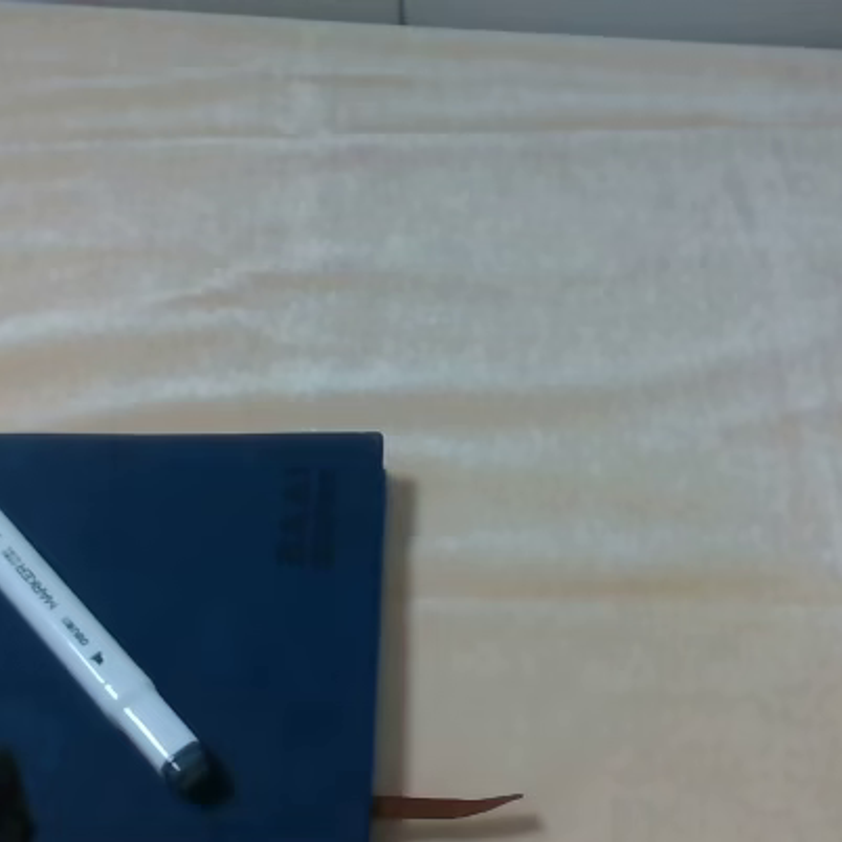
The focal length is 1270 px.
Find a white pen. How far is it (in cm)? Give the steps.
Location: (24, 577)
Opposite edges: (45, 640), (84, 605)
Size in the image = √((84 - 45)² + (640 - 605)²) = 52 px
True size ≈ 1.5 cm
Distance = focal length × true size / size in the image = 1270 × 1.5 / 52 = 36.6 cm
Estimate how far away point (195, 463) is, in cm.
43.8
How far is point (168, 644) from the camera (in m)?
0.396
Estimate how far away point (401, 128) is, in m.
0.586
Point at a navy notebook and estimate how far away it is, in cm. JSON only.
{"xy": [225, 554], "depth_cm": 41.6}
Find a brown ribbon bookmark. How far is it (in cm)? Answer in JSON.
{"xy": [388, 807], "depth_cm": 37.2}
